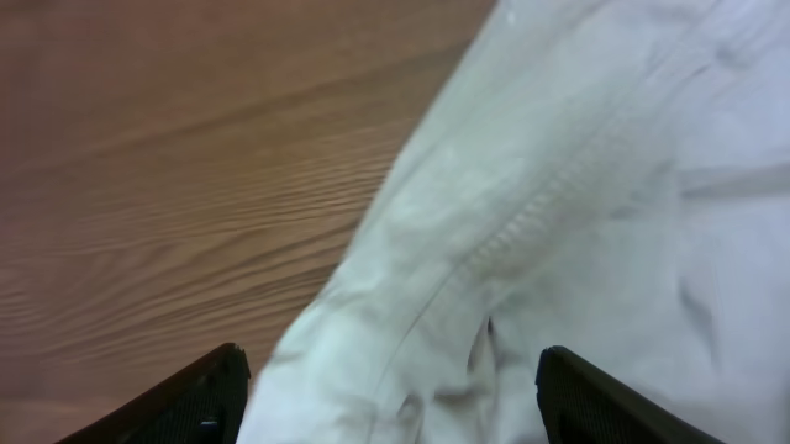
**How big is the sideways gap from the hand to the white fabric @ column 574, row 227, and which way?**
9.8 cm right.

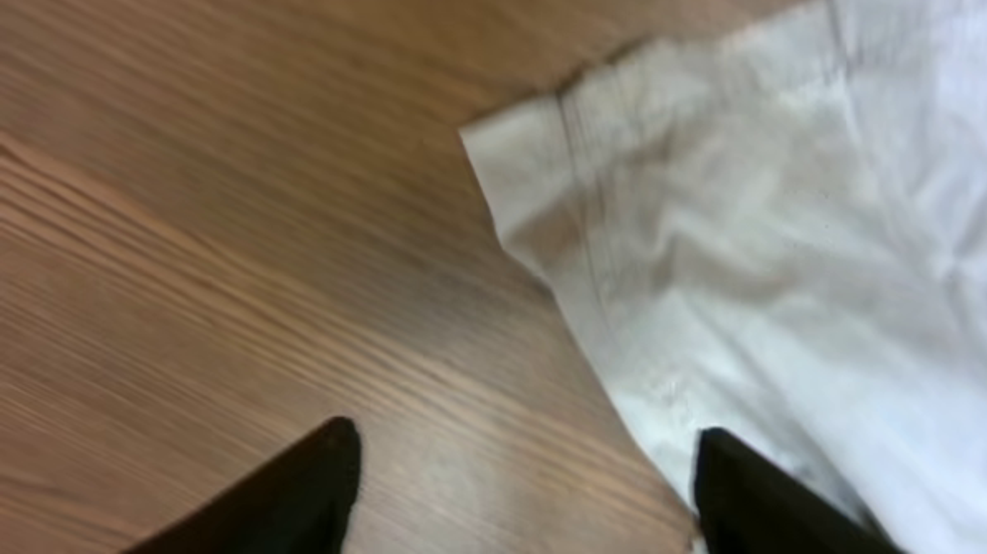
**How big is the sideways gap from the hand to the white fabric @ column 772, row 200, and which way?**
9.6 cm right.

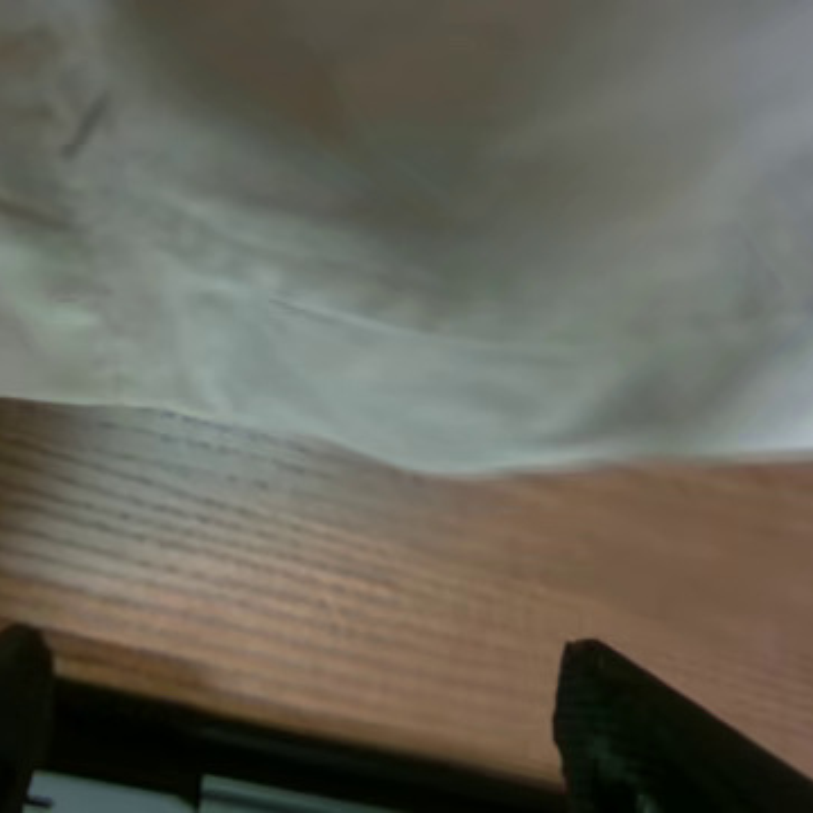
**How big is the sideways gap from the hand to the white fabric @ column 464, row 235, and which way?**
2.7 cm right.

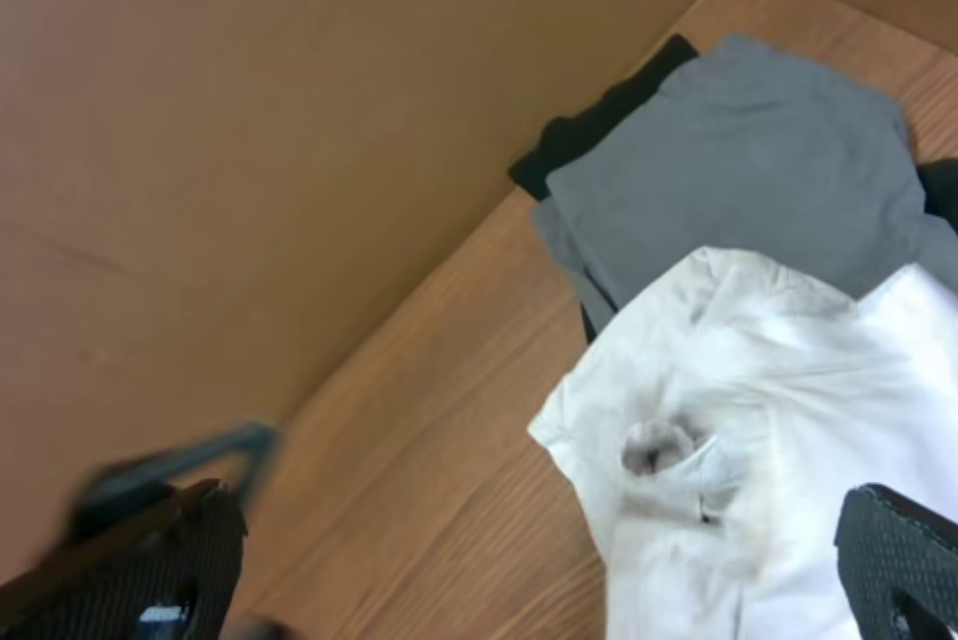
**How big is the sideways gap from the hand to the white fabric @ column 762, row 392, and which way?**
16.0 cm right.

